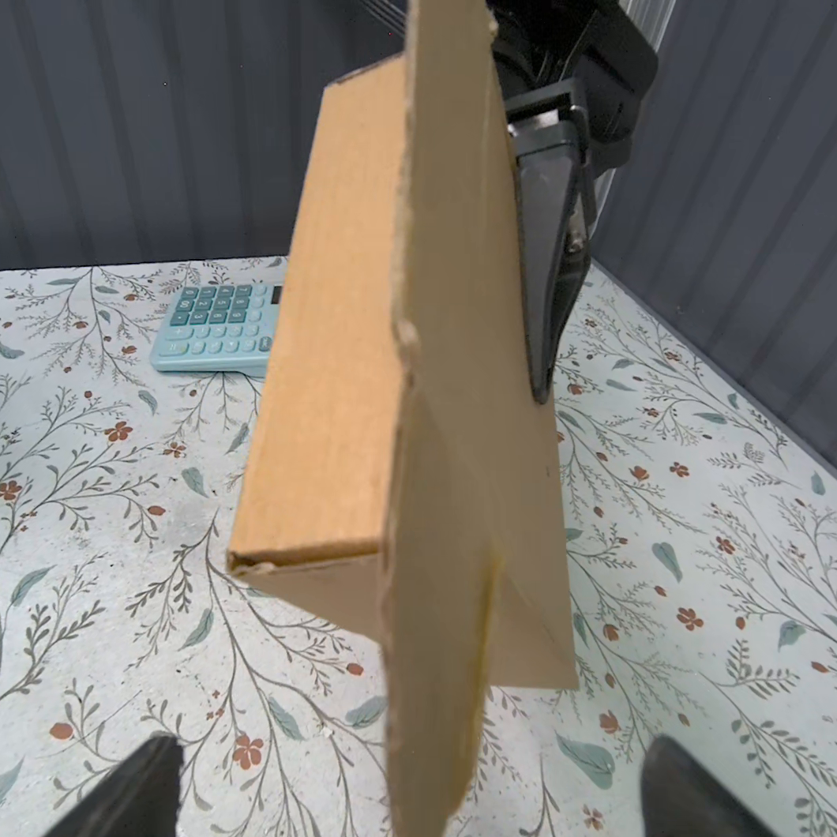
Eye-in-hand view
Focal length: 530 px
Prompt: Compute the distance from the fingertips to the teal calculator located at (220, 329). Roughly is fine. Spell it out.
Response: Forty-five centimetres.

